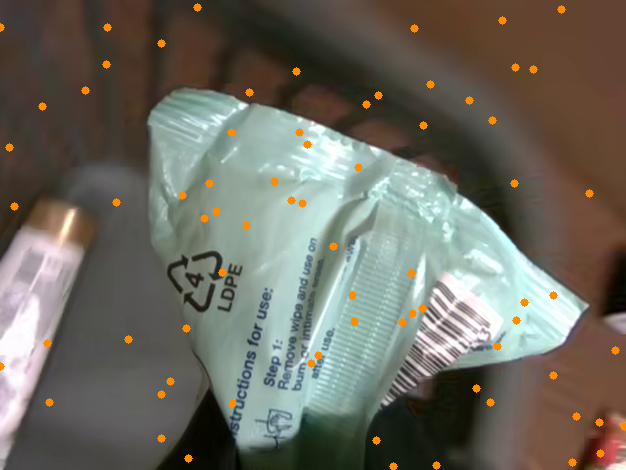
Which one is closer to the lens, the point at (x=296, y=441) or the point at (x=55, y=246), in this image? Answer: The point at (x=296, y=441) is nearer.
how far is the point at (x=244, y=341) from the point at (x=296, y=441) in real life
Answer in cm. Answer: It comes to 1.8 centimeters.
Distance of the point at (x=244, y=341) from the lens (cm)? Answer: Around 6.7 centimeters.
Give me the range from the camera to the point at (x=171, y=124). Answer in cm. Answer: 7.4 centimeters from the camera.
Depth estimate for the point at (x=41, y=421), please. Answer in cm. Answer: Looks like 30.7 centimeters.
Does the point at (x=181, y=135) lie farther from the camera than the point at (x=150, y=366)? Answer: nope
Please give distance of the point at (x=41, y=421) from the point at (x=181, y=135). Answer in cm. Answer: I'd say 33.5 centimeters.
